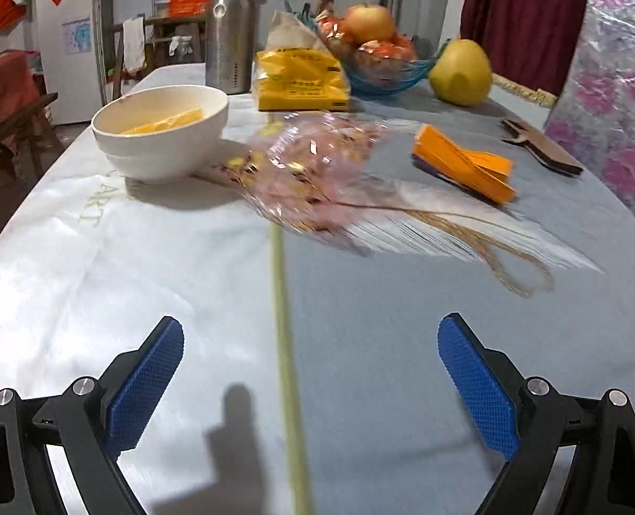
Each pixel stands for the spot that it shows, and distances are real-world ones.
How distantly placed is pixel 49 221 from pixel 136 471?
0.659 feet

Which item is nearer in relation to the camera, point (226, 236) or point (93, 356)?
point (93, 356)

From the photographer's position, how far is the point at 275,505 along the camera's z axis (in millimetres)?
100

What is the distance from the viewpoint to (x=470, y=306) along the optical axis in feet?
0.606

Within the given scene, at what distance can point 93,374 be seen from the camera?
0.408 feet

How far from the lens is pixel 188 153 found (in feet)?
0.699

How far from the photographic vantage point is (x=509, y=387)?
0.070 meters

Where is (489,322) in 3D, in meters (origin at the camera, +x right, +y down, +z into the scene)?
(0.105, 0.041, 0.177)

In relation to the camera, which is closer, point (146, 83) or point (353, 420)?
point (353, 420)

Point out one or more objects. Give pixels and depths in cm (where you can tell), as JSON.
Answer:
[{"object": "squashed orange carton", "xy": [464, 165], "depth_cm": 26.2}, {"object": "blue fruit bowl", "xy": [385, 71], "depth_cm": 41.3}, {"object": "steel bottle", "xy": [232, 34], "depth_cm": 35.4}, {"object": "crumpled pink clear wrapper", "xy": [311, 165]}, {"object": "pomelo", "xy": [461, 71], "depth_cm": 45.5}, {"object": "white bowl", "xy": [161, 129]}]

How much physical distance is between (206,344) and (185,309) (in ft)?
0.083

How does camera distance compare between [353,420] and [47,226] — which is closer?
[353,420]

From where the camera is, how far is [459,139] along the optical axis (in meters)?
0.382

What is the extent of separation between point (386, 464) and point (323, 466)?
2.7 centimetres

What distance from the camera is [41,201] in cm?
20.4

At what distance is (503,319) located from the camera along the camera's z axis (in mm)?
179

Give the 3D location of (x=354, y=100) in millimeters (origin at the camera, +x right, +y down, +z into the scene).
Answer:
(57, -235, 444)

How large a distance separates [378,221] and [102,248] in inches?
7.71
